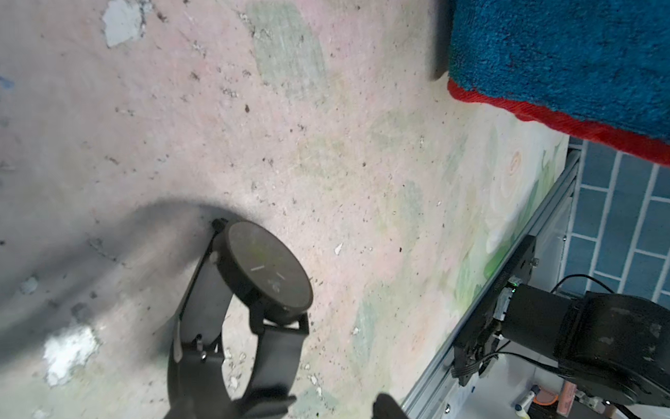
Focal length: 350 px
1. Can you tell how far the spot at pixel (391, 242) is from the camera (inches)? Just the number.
9.1
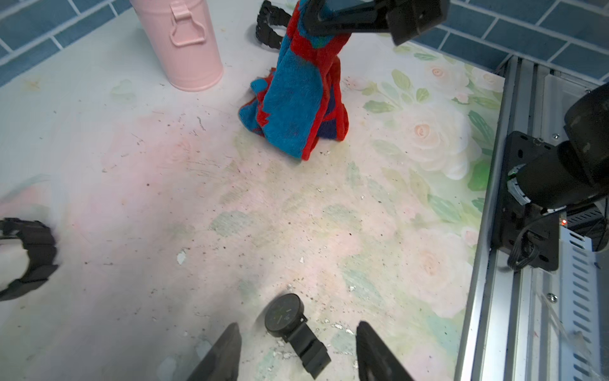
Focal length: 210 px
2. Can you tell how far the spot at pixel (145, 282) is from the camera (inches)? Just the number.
8.9
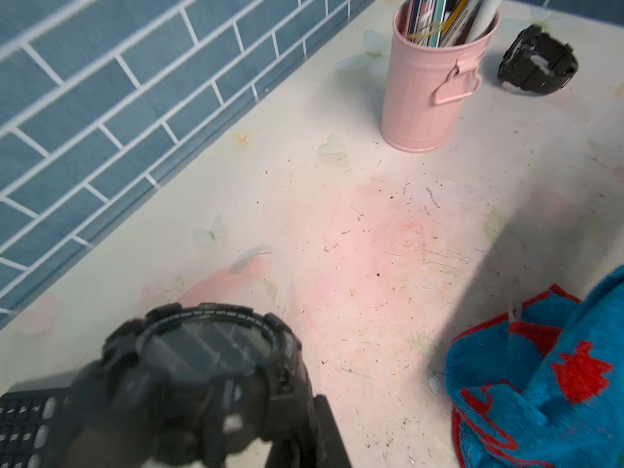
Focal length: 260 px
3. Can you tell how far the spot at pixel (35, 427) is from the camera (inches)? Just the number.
9.5
